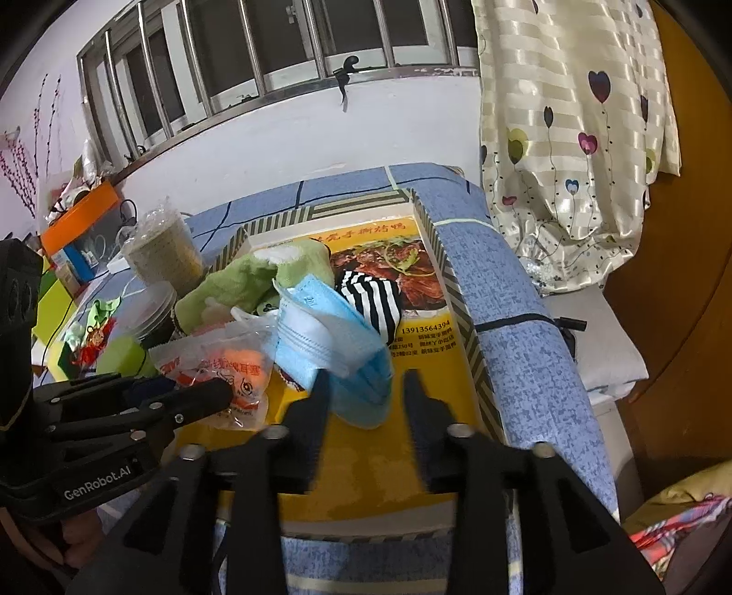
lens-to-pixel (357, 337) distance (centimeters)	13.8
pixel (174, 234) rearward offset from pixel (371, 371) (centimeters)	8.3
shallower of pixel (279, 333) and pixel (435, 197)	pixel (279, 333)
